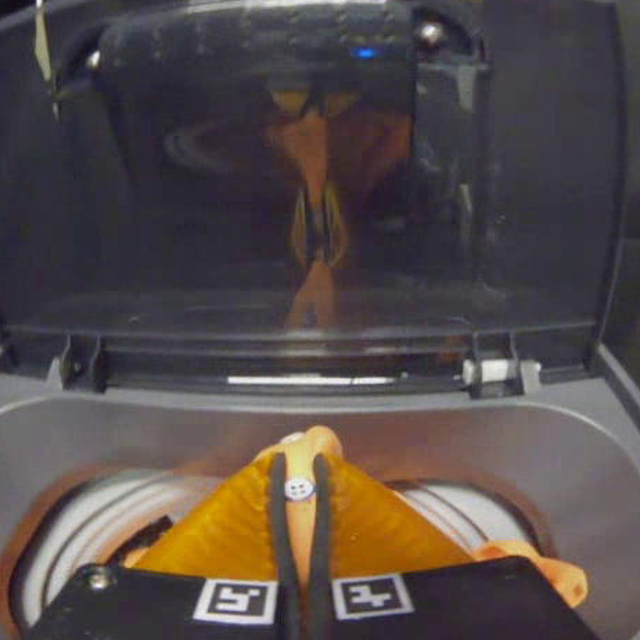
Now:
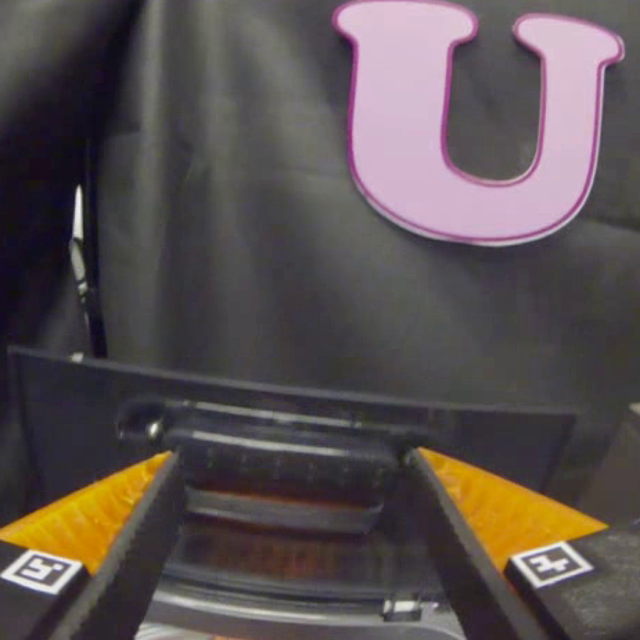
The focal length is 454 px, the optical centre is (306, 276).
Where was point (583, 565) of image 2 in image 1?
on the gripper
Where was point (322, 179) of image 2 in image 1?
out of view
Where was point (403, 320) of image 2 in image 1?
hidden
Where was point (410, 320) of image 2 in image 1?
hidden
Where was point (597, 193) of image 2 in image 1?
out of view
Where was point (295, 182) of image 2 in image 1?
out of view
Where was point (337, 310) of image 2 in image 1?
hidden
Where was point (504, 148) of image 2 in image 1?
out of view
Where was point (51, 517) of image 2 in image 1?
on the gripper
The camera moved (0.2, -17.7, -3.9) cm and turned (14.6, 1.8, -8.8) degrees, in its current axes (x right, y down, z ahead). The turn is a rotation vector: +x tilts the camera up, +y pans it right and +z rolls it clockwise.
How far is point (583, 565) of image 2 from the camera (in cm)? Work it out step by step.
Same point in image 1: it moves with the camera, so can't triangulate
Estimated depth ~ 5.9 cm
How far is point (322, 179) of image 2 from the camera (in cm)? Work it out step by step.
Same point in image 1: out of view, so can't triangulate
Estimated depth ~ 48.0 cm
